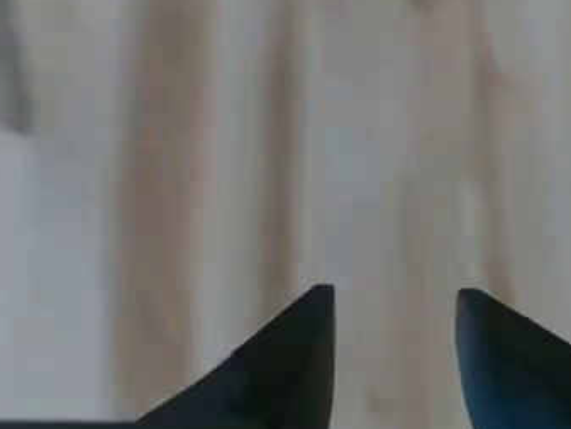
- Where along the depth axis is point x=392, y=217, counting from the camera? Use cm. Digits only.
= 26.4
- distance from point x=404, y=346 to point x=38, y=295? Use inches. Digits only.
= 6.8
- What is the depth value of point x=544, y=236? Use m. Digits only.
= 0.253
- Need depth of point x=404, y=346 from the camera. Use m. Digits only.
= 0.248
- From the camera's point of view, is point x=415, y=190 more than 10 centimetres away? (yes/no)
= Yes.
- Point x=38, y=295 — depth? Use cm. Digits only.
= 27.2
